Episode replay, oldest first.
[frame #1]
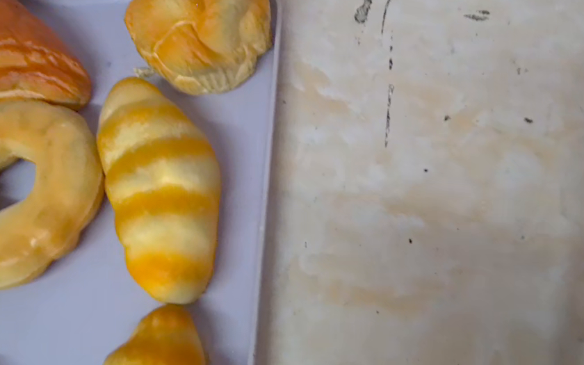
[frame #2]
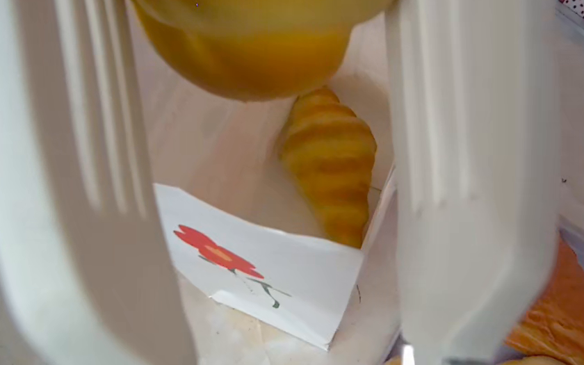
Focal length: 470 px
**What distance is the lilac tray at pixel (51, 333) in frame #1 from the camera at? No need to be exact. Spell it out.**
Twenty-five centimetres

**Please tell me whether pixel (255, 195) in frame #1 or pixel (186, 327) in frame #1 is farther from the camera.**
Pixel (255, 195) in frame #1

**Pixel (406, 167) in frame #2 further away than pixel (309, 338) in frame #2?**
No

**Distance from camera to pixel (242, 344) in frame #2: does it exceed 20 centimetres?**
Yes

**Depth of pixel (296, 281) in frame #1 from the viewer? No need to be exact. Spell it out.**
Twenty-four centimetres

